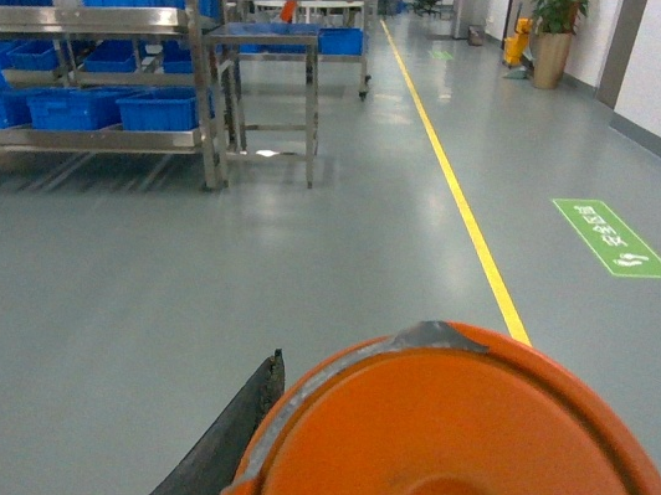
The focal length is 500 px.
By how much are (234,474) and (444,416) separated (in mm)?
34

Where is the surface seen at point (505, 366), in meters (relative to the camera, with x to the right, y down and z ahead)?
(0.028, 0.019, 0.079)

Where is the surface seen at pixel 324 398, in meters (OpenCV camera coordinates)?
(-0.001, 0.024, 0.080)

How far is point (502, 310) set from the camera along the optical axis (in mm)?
1812

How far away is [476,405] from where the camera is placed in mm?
79

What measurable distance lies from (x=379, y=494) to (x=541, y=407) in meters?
0.03

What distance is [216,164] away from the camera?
9.056 feet

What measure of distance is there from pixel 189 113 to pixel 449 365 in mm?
2565

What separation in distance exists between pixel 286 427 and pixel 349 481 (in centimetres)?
1.3

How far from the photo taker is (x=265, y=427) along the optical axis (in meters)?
0.07

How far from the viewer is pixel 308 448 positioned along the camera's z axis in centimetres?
7.8

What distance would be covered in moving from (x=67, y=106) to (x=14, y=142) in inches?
12.94

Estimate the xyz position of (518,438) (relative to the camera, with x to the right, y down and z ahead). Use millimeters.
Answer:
(30, 30, 79)

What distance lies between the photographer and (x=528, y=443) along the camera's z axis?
77mm

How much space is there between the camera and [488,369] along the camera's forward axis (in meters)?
0.08

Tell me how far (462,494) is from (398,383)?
0.02 metres

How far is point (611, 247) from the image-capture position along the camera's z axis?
2249mm

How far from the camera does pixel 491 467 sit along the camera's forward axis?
79mm
